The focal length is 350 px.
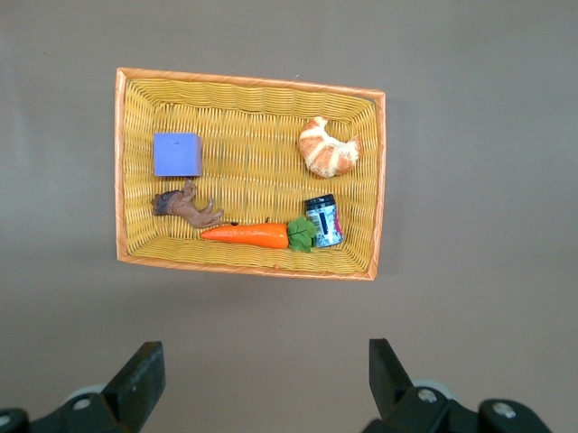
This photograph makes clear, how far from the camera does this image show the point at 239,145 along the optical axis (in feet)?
1.876

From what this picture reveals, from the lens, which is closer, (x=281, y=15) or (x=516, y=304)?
(x=281, y=15)

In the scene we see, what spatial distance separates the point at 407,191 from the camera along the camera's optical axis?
0.585 meters

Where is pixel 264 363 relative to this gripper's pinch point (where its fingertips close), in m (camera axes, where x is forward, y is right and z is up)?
(0.428, -0.035, -0.189)

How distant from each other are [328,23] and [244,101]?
7.58 inches

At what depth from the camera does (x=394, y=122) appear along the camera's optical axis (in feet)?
1.893

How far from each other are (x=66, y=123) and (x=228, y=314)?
408mm

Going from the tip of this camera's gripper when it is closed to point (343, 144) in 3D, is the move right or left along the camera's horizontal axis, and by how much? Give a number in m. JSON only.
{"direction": "right", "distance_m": 0.092}

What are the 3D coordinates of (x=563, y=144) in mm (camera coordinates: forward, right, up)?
(589, 463, 125)

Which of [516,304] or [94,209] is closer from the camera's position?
[94,209]

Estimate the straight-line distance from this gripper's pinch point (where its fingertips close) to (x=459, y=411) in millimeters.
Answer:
86

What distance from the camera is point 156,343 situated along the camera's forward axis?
0.479ft

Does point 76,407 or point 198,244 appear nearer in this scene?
point 76,407

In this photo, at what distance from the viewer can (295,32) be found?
56.3 centimetres

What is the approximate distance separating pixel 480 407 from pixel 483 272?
571 millimetres

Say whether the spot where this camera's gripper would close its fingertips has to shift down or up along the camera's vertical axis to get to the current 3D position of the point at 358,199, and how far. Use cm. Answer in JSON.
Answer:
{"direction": "up", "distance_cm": 8.9}

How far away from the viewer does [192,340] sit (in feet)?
1.917

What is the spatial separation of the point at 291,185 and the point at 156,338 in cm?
34.1

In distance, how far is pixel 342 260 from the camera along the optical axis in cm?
56.5

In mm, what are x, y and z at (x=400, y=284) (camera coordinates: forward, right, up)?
(594, 187, -114)

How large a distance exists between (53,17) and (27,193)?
0.929 ft

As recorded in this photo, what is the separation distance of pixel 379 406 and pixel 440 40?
0.611m

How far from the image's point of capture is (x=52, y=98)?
555mm

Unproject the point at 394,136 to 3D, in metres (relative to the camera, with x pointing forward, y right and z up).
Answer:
(0.579, 0.171, 0.135)

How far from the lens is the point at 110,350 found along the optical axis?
58.0 centimetres
